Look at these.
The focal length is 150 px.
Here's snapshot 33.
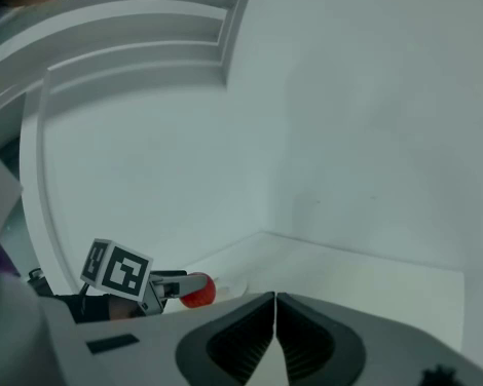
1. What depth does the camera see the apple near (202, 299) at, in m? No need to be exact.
0.27 m
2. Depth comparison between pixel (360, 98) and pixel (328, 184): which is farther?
Pixel (328, 184)
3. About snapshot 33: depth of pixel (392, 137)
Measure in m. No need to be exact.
0.22 m
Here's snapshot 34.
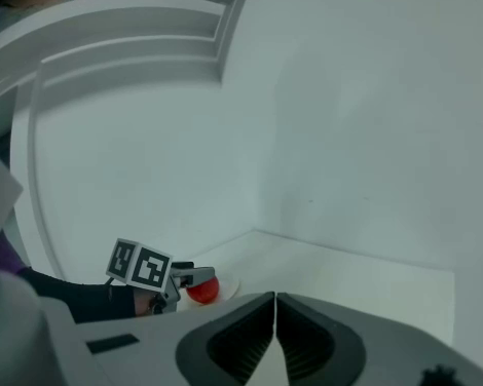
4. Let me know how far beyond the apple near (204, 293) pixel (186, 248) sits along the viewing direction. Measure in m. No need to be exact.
0.34 m
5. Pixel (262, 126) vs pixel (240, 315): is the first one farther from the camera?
Yes
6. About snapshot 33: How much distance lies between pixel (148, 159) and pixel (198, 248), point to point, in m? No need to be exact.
0.42 m
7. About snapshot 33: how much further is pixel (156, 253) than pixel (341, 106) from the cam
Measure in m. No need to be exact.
0.29 m
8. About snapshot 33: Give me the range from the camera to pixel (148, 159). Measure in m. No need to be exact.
0.59 m
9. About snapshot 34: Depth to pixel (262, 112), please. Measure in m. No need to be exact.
0.55 m
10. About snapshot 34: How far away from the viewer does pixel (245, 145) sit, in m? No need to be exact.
0.70 m
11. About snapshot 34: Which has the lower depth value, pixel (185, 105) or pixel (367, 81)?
Pixel (367, 81)
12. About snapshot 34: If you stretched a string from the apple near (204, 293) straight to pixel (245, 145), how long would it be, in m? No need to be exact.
0.59 m
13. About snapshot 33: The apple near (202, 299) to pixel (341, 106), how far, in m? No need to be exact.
0.53 m
